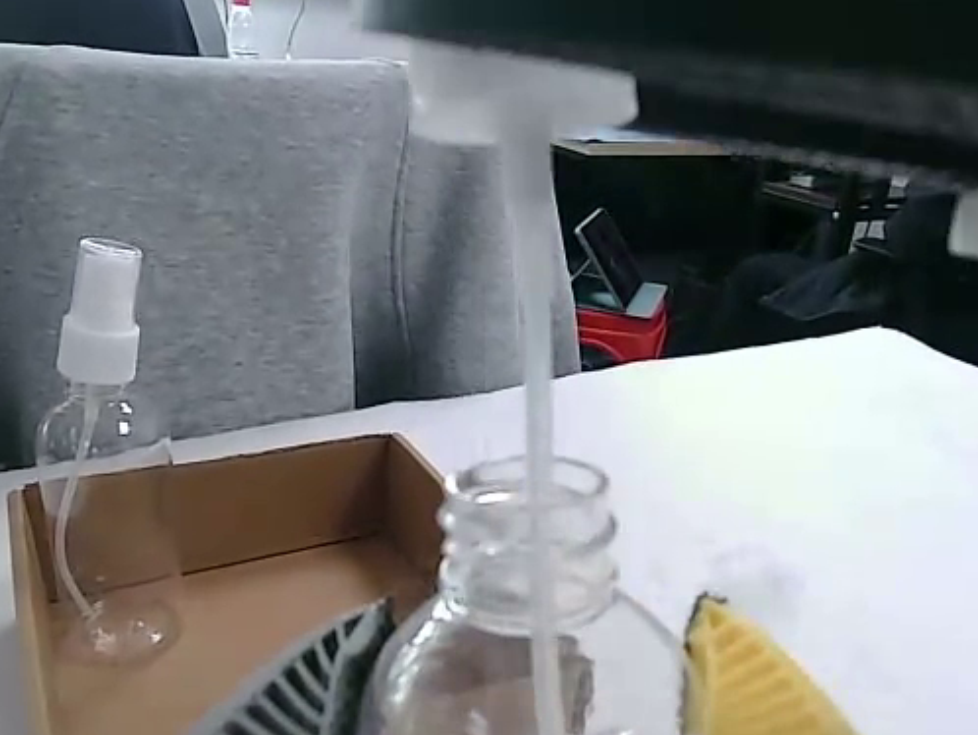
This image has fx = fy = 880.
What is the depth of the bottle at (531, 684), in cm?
10.9
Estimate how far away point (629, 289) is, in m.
2.149
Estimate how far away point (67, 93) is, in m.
0.441
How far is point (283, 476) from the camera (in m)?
0.435
